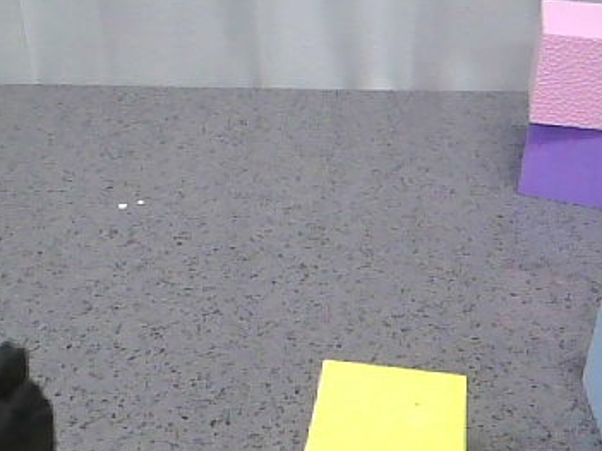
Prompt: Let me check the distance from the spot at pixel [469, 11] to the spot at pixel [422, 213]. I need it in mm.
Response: 212 mm

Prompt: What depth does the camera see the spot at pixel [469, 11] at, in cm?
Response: 67.4 cm

